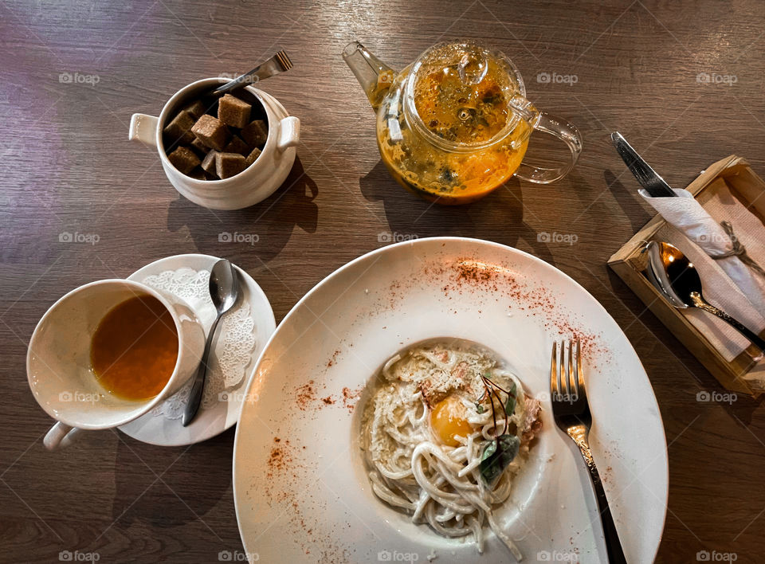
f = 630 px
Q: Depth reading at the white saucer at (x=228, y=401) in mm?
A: Around 455 millimeters.
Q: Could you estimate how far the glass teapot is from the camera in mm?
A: Around 420 millimeters.
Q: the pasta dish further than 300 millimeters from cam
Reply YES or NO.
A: YES.
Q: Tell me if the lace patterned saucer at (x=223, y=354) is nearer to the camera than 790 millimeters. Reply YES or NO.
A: YES.
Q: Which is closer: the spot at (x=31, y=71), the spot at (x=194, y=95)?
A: The spot at (x=194, y=95).
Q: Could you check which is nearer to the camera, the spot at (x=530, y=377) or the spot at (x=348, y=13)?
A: The spot at (x=530, y=377).
